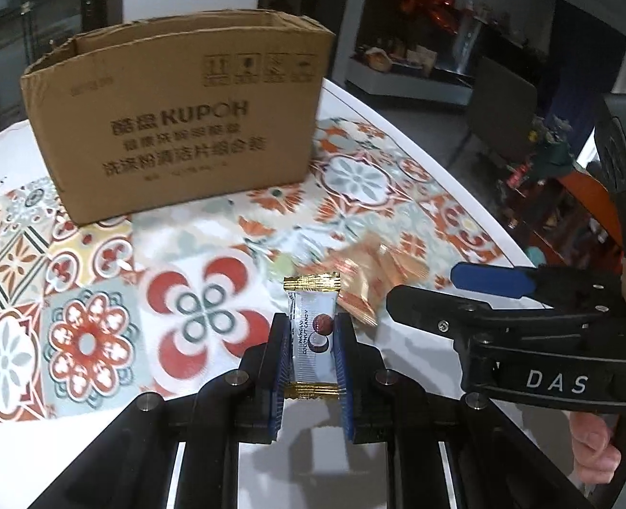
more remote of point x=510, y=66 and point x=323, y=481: point x=510, y=66
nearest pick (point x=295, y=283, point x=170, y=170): point x=295, y=283
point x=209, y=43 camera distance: 14.5 cm
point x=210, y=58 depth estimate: 15.3 cm
